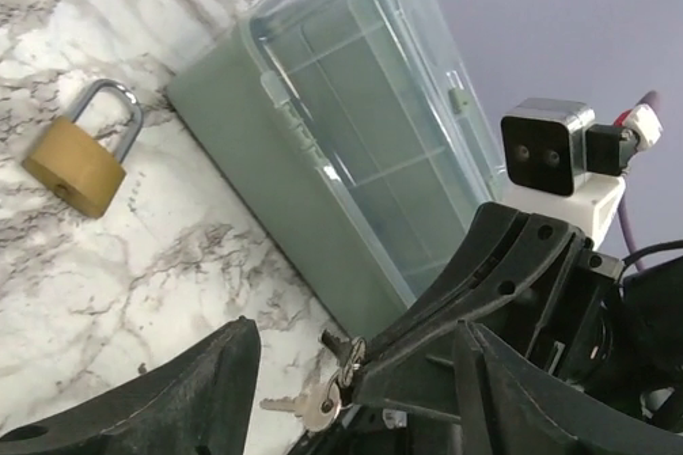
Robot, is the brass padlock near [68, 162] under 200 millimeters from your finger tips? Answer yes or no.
no
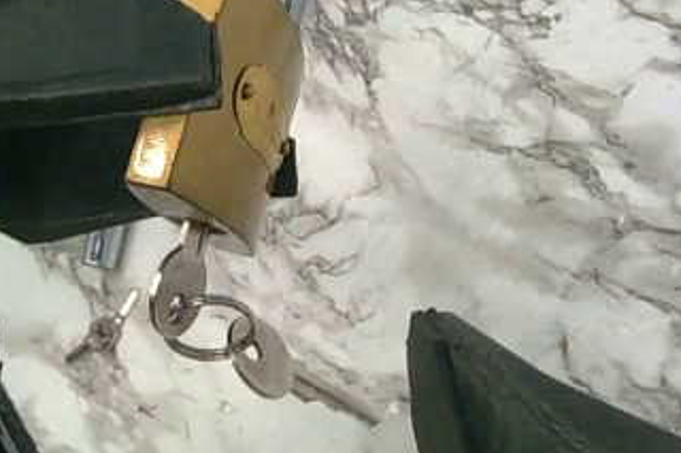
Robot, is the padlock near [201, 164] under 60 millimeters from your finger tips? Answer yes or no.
yes
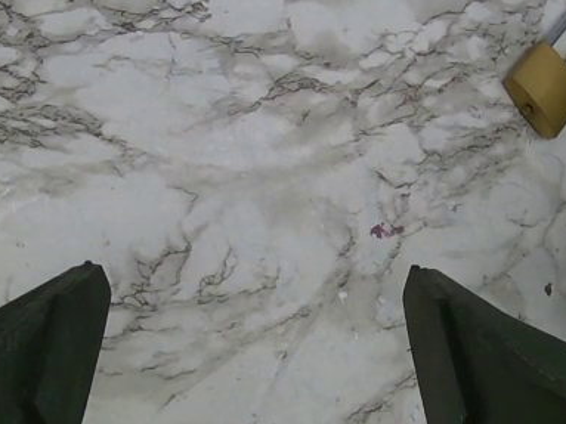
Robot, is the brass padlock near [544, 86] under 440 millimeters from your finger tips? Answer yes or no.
yes
